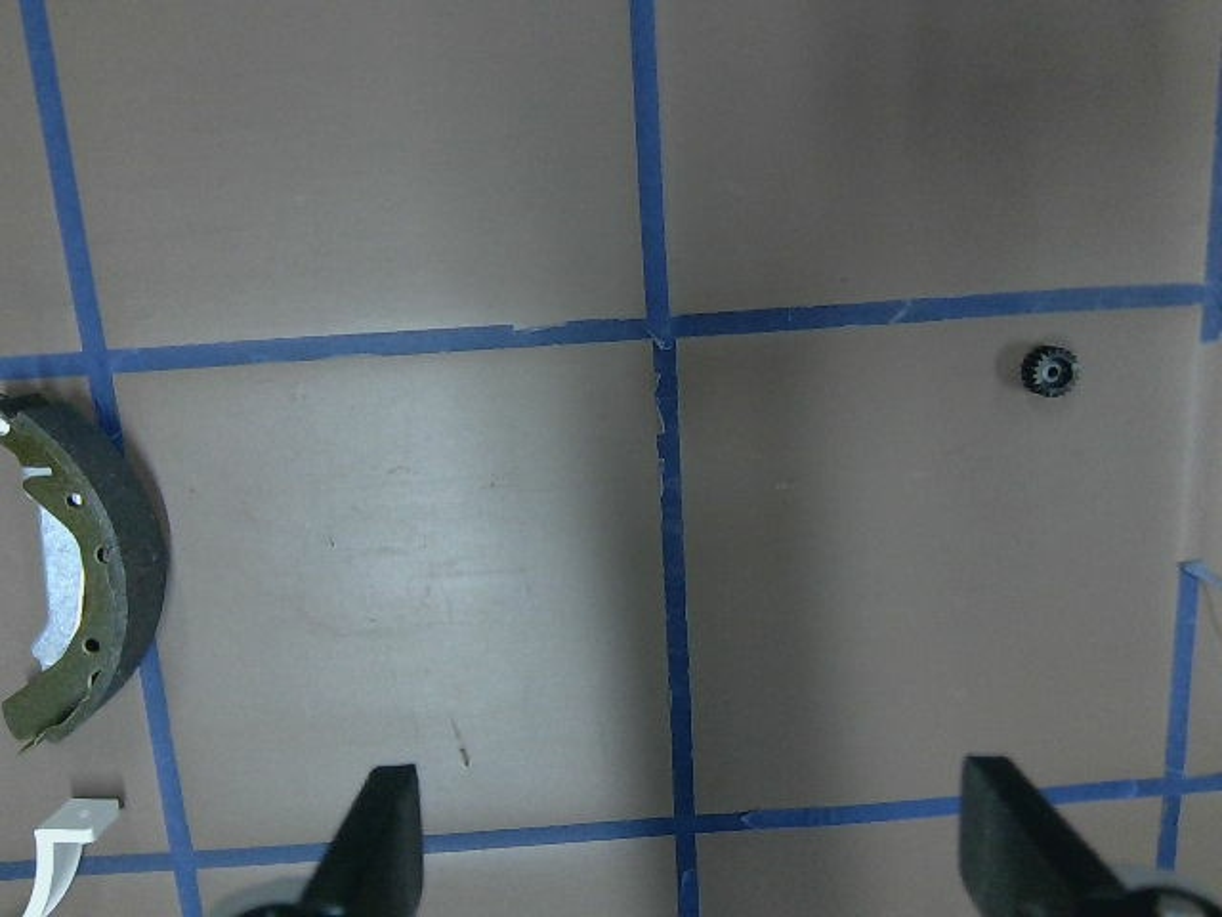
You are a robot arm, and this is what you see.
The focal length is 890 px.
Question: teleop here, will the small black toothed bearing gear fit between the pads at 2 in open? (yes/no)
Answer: Yes.

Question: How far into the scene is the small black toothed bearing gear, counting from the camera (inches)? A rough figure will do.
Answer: Roughly 15 in.

